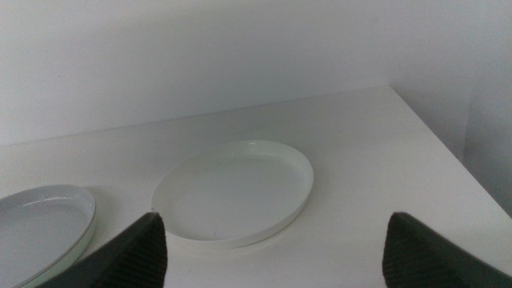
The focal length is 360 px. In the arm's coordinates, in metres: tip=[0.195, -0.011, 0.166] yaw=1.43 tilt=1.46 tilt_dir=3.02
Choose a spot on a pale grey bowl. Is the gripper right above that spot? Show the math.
Pale grey bowl: pixel (40, 216)
Going straight down, the gripper lands: below the image
Offset right in the image: about -0.297 m
Offset up in the image: about 0.261 m
Image right, in the arm's axes = (cos(yaw), sin(yaw)) = (cos(1.43), sin(1.43)) = (0.140, 0.990)
Image up, in the arm's axes = (-sin(yaw), cos(yaw)) = (-0.990, 0.140)
Move = offset right * image right + offset up * image up = -0.297 * (0.140, 0.990) + 0.261 * (-0.990, 0.140) = (-0.300, -0.257) m
Goal = tip + move = (0.195, -0.011) + (-0.300, -0.257) = (-0.105, -0.268) m
Length of the move = sqrt((-0.300)^2 + (-0.257)^2) = 0.395 m
Lined up (within 0.02 m)? 0.395 >= 0.02, so no
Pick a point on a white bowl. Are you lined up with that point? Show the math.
White bowl: pixel (232, 192)
Going straight down, the gripper lands: below the image
Offset right in the image: about -0.059 m
Offset up in the image: about 0.256 m
Image right, in the arm's axes = (cos(yaw), sin(yaw)) = (cos(1.43), sin(1.43)) = (0.140, 0.990)
Image up, in the arm's axes = (-sin(yaw), cos(yaw)) = (-0.990, 0.140)
Move = offset right * image right + offset up * image up = -0.059 * (0.140, 0.990) + 0.256 * (-0.990, 0.140) = (-0.262, -0.023) m
Goal = tip + move = (0.195, -0.011) + (-0.262, -0.023) = (-0.067, -0.034) m
Length of the move = sqrt((-0.262)^2 + (-0.023)^2) = 0.263 m
Lined up (within 0.02 m)? 0.263 >= 0.02, so no
